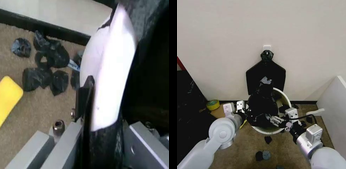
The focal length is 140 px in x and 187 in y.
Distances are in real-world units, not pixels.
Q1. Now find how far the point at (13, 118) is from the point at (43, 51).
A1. 20.0 cm

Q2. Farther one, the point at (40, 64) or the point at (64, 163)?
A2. the point at (40, 64)

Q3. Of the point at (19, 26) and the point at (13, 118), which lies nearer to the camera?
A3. the point at (13, 118)

